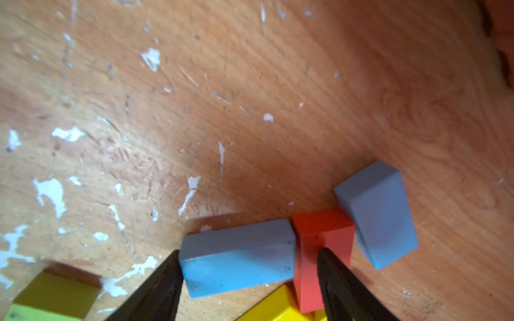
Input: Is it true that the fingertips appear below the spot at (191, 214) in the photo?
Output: Yes.
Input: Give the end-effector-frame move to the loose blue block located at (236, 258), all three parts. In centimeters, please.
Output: 0.8 cm left, 0.6 cm up, 0.4 cm back.
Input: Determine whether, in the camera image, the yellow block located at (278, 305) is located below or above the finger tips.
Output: Below.
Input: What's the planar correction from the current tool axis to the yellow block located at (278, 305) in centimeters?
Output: 1.7 cm right, 4.3 cm down.
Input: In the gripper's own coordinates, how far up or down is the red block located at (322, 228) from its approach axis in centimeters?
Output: 1.6 cm up.
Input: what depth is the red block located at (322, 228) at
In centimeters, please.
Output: 9.2 cm.
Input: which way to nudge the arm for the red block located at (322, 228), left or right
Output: Right.
